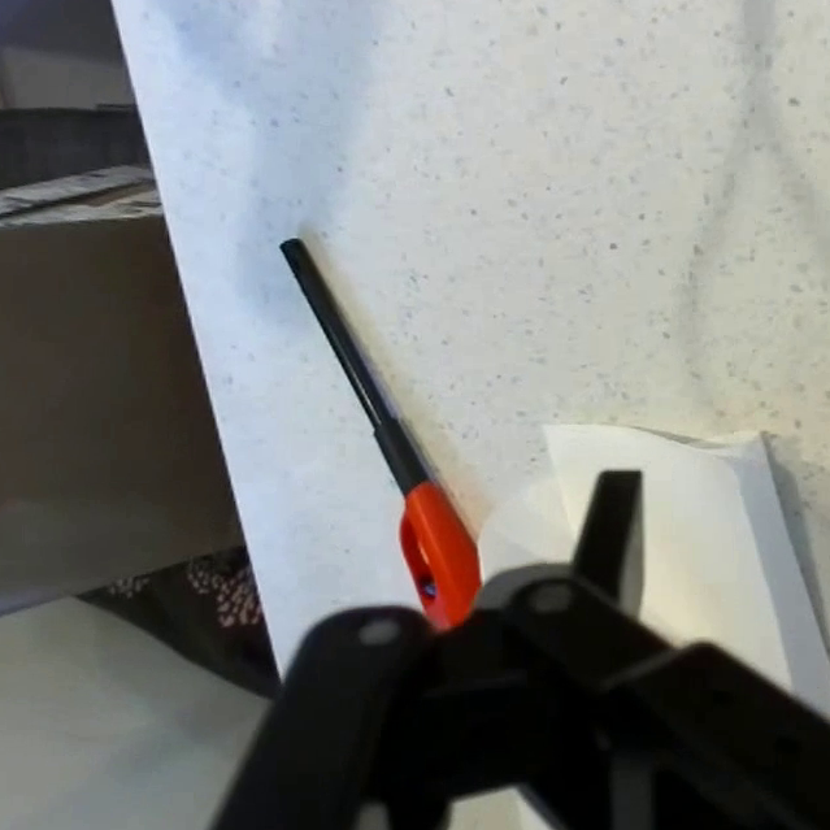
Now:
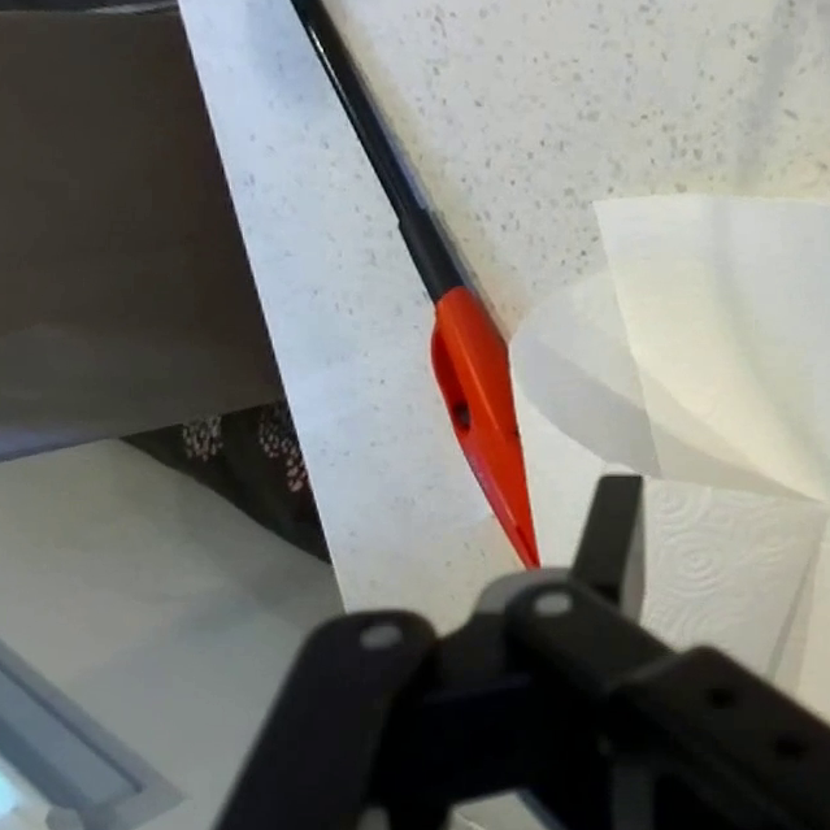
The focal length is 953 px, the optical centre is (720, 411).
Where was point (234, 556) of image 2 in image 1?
[163, 691]
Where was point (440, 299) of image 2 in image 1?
[411, 490]
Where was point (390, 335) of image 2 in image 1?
[357, 513]
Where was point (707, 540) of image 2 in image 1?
hidden
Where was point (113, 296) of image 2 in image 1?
[82, 471]
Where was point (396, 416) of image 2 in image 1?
[359, 579]
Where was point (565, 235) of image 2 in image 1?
[517, 445]
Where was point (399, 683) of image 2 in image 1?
on the gripper
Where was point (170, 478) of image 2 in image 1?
[90, 614]
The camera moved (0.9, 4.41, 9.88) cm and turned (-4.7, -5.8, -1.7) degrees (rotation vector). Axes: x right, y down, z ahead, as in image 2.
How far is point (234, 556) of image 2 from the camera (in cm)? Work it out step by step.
In image 1: (163, 691)
Lens distortion: small
With the camera's turn undone = (163, 691) rotated by (4.7, 5.8, 1.7) degrees = (288, 582)
Disparity in x = 288 − 234 = 54 px
Pixels from centre = 288 − 720 = -432 px
Depth = (focal length × move right − pixels from centre × move ahead) ÷ disparity = (953 × 0.9 − (-432) × 9.88) ÷ 54 = (857.7 − (-4268.16)) ÷ 54 = 5125.86 ÷ 54 = 94.9 cm
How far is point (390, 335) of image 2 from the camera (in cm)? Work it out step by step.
In image 1: (357, 513)
Lens distortion: small
With the camera's turn undone = (357, 513) rotated by (4.7, 5.8, 1.7) degrees = (464, 423)
Disparity in y = 423 − 335 = 88 px
Pixels from centre = 423 − 411 = 12 px
Depth = (focal length × move down − pixels from centre × move ahead) ÷ disparity = (953 × 4.41 − 12 × 9.88) ÷ 88 = (4202.73 − 118.56) ÷ 88 = 4084.17 ÷ 88 = 46.4 cm
